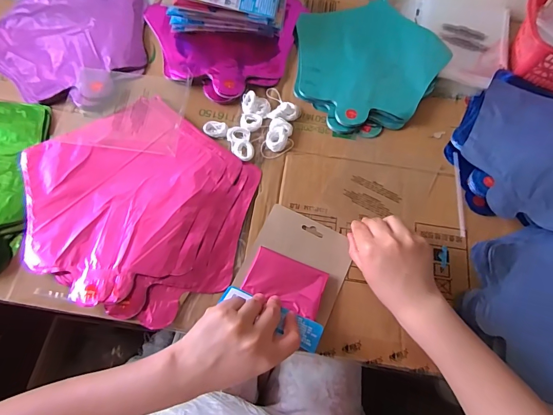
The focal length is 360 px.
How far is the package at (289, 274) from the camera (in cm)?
41.1
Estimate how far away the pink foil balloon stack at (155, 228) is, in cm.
42.8
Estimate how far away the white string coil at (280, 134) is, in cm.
47.7
